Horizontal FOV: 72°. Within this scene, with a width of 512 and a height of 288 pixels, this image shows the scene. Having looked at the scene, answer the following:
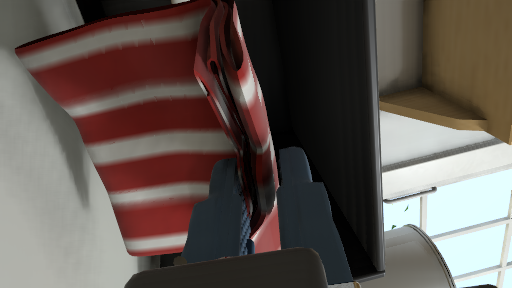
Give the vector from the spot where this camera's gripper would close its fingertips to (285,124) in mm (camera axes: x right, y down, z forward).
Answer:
(44, -47, 417)

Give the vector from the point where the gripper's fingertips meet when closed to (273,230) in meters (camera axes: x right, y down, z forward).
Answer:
(0.006, 0.031, 0.035)

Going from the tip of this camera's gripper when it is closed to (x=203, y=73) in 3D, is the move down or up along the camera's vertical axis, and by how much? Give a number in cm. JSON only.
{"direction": "up", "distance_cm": 3.8}

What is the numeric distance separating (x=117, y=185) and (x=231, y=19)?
13.3 cm

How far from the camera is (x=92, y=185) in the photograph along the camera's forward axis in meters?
0.269

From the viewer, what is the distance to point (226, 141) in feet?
0.612

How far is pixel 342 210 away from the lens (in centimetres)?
37.3

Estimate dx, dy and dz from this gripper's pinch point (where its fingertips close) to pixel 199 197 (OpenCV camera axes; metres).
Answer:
(-0.037, 0.016, 0.054)

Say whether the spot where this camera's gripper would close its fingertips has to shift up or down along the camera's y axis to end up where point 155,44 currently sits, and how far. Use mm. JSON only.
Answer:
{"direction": "up", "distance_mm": 60}

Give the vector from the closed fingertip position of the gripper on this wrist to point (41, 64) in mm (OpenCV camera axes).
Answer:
(-104, -53, 9)

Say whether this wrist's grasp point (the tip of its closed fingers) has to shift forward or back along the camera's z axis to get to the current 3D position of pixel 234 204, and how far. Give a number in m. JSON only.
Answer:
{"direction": "back", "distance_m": 0.035}

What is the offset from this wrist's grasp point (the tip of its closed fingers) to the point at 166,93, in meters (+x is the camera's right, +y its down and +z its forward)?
(-0.049, -0.042, 0.023)

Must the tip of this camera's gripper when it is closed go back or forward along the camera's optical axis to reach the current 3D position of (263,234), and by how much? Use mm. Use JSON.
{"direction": "forward", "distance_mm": 23}

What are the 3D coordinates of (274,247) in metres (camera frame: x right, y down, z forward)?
(0.010, 0.057, 0.193)

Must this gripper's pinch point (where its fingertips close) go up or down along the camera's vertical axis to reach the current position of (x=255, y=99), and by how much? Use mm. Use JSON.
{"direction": "up", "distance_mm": 31}

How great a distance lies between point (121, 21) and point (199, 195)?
0.105m

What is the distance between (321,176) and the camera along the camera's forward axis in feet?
1.441

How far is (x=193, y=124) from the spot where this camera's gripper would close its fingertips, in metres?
0.054

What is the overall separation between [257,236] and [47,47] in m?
0.131

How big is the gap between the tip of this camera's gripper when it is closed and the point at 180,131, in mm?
61
